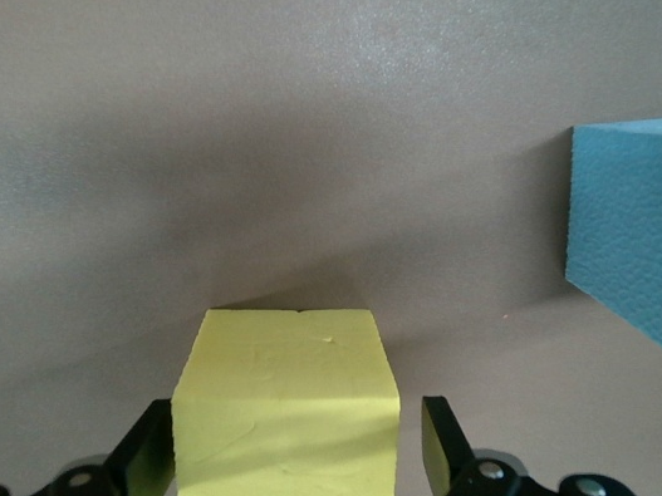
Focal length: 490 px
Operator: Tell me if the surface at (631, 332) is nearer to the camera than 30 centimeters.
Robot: yes
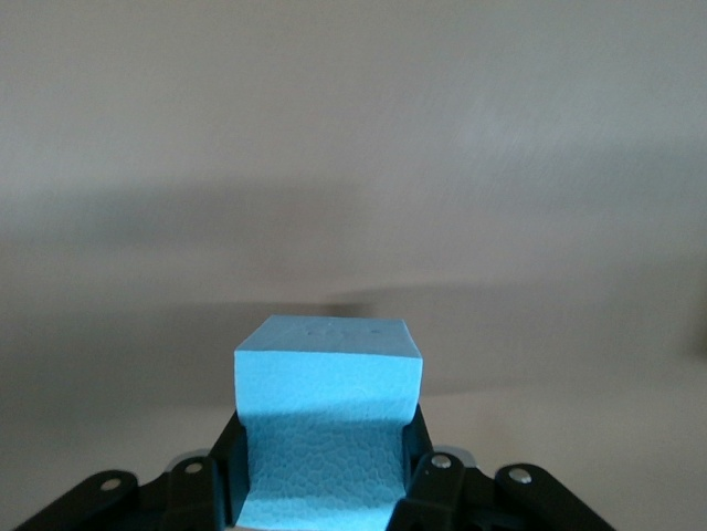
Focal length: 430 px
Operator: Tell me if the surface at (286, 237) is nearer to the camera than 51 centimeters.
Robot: yes
